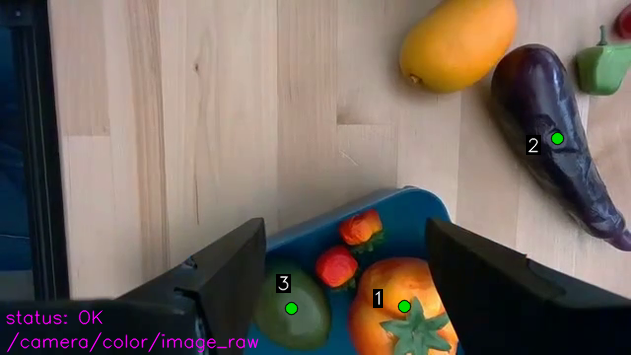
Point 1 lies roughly 11.6 centimeters from the fingertips.
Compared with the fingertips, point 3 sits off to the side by 2.6 centimeters left.
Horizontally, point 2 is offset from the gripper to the right.
